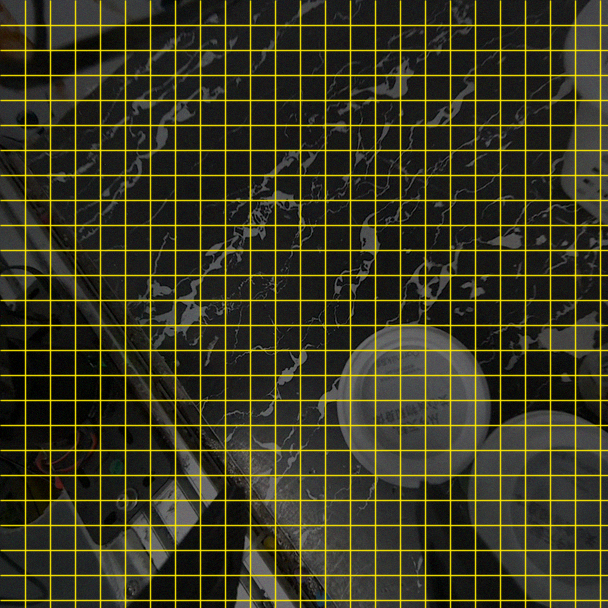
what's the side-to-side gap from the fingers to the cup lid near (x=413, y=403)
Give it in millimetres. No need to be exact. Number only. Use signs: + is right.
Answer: 38
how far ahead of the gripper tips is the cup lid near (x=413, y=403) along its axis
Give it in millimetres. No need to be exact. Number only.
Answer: 65
